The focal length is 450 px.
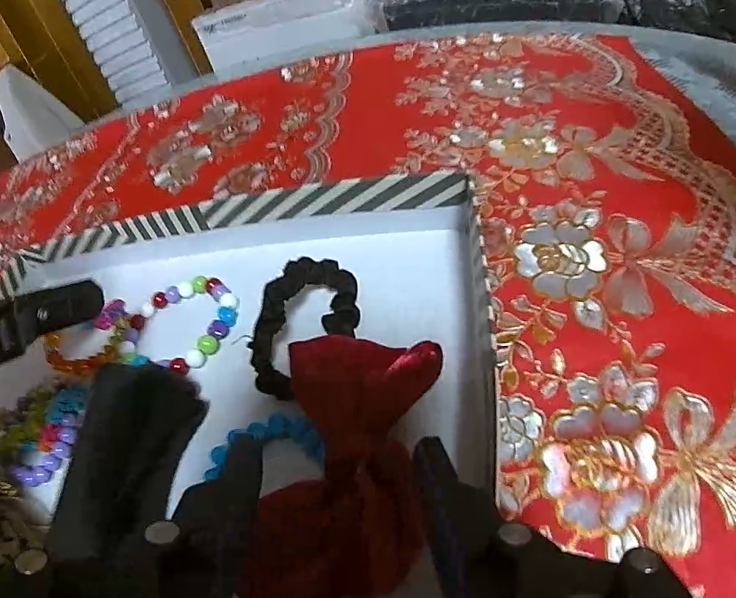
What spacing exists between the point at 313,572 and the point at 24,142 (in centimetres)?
127.9

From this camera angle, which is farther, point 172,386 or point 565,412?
point 172,386

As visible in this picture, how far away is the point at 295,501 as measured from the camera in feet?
0.427

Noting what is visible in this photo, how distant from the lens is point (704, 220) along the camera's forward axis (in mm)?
202

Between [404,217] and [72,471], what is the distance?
0.641 feet

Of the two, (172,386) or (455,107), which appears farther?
(455,107)

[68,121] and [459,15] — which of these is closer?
[459,15]

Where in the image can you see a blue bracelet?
(272,428)

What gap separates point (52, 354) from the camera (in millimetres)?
233

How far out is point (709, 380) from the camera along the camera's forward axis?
150 millimetres

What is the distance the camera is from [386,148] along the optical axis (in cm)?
30.1

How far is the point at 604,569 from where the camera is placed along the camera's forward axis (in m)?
0.068

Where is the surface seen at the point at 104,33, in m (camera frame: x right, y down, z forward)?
(-0.658, -0.709, 0.870)

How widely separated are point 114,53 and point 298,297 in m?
1.144

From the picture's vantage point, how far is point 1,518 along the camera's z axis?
0.146m

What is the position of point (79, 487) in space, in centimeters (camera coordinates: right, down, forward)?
(-11.4, 7.4, 14.0)

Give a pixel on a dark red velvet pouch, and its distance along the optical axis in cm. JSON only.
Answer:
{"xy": [353, 476], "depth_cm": 13.4}

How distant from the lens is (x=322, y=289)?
0.222 meters

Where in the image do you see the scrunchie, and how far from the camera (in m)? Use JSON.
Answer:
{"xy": [309, 314], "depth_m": 0.213}

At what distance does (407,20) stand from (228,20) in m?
0.252
